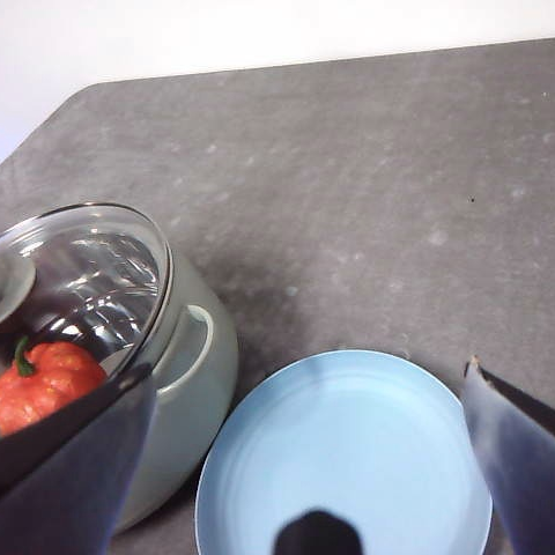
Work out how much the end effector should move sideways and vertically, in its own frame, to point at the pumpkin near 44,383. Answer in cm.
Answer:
18.7 to the left, 13.3 down
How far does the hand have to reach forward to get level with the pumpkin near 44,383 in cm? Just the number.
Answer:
20.3
